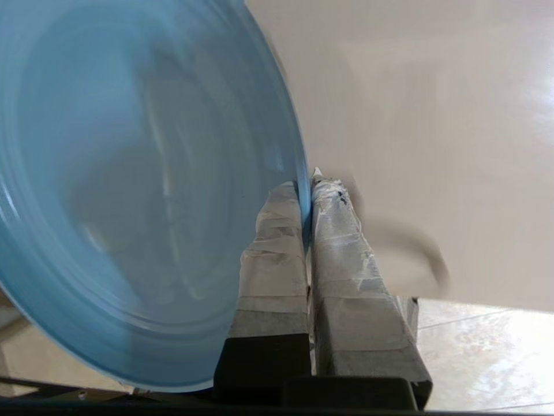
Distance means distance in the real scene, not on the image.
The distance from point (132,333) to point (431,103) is 187 mm.
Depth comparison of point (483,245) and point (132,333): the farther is point (132,333).
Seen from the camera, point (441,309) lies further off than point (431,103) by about 966 mm.
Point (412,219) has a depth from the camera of 169 mm.
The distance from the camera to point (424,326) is 1159 mm.
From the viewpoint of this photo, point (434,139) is 156 mm away.
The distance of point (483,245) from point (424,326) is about 1120 mm.
